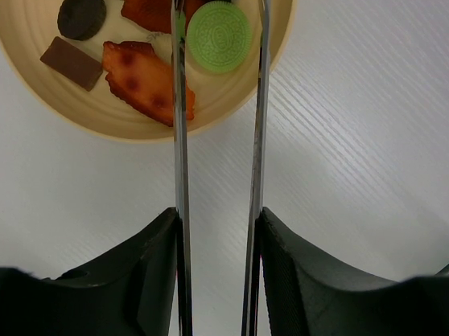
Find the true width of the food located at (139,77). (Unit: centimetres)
Approximately 4.3 centimetres
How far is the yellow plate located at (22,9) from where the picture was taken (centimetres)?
Approximately 21.4 centimetres
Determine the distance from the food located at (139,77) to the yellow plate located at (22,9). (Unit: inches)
Approximately 3.8 inches
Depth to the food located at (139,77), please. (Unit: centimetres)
Approximately 20.6 centimetres
